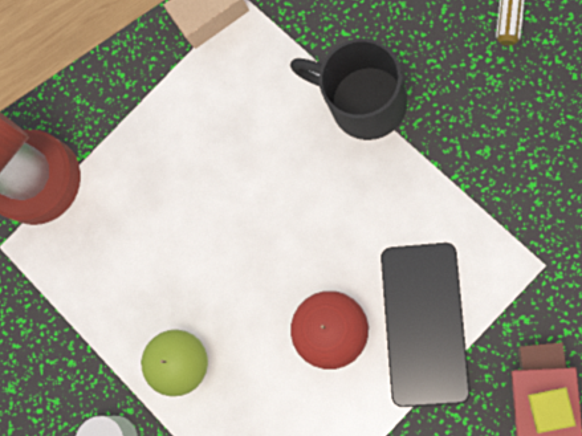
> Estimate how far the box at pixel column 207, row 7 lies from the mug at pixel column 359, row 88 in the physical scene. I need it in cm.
16.6
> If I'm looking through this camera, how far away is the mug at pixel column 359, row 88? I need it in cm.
92.3
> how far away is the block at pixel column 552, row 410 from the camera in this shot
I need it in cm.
75.4
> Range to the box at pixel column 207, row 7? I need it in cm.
93.3
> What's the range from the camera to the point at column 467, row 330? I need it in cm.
86.8
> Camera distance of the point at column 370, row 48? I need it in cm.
86.8
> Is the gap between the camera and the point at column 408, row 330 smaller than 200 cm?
yes
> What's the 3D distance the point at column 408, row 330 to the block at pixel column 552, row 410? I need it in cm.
15.9
